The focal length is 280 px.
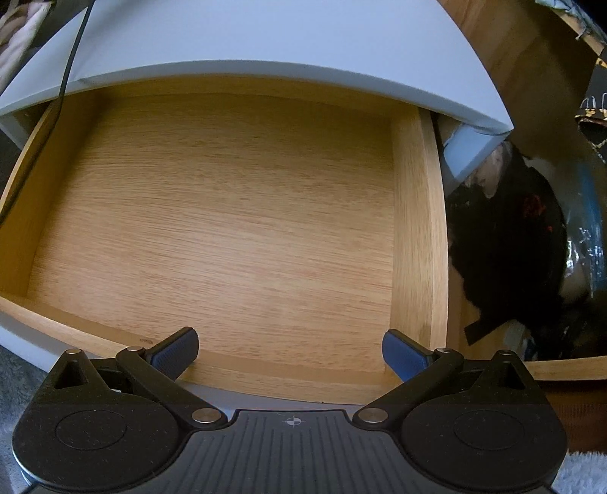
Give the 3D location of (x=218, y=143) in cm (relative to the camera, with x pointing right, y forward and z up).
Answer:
(-6.9, 25.1, 11.9)

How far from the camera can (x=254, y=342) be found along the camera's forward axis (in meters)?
0.214

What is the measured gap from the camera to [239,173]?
244mm

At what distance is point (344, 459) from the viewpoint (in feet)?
0.144

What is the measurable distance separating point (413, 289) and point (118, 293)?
0.805ft

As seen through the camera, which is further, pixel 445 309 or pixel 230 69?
pixel 445 309

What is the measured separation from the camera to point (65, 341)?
0.457 feet

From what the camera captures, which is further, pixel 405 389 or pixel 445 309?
pixel 445 309

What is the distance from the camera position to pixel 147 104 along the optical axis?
26.3cm

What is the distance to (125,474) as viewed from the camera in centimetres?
3.3

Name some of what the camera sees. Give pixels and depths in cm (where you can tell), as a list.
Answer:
- wooden drawer [413, 227]: 19.8 cm
- black cable [72, 57]

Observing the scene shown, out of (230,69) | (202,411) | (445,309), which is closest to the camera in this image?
(202,411)

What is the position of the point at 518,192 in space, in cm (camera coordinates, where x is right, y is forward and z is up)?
(40.8, 36.0, 12.9)

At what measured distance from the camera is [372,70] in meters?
0.122

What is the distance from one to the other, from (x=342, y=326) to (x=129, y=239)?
0.205m

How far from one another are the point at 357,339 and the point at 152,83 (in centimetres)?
34.6

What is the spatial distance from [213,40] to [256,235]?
0.511 ft

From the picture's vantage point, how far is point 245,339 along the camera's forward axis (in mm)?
214
